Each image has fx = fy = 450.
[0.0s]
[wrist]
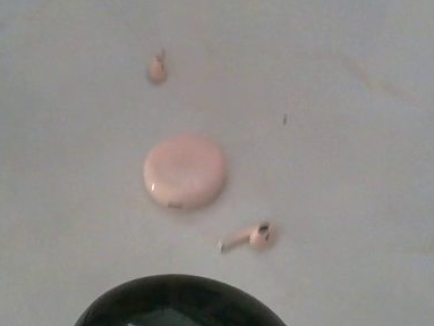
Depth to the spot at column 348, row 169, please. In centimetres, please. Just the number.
28
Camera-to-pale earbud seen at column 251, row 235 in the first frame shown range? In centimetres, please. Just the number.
25
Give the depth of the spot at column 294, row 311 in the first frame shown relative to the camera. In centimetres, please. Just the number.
23
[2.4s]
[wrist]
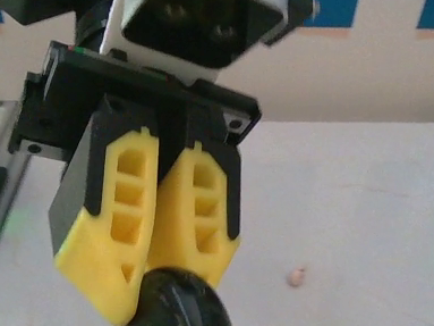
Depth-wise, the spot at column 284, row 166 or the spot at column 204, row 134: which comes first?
spot at column 204, row 134
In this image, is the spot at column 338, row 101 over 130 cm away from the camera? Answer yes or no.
No.
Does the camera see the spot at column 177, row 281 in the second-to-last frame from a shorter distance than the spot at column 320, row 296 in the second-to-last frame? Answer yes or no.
Yes.
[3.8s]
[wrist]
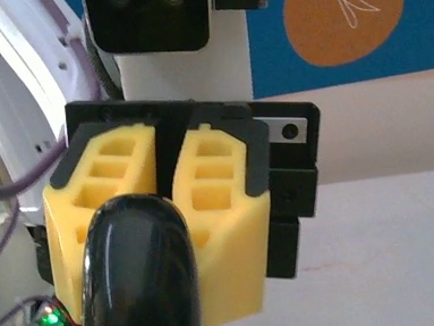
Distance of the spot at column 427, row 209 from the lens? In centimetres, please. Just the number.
58
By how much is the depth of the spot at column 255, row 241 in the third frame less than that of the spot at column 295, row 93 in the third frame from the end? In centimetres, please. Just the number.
21
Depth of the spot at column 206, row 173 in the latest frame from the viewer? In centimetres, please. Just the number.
13
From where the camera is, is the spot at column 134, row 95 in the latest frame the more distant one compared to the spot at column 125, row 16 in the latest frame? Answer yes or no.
Yes.
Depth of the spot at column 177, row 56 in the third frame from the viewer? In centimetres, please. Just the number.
17
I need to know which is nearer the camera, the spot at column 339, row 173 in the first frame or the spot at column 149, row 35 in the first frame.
spot at column 339, row 173 in the first frame
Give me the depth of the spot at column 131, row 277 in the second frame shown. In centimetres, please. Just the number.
14
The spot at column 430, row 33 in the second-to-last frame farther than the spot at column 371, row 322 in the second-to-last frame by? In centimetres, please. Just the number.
37
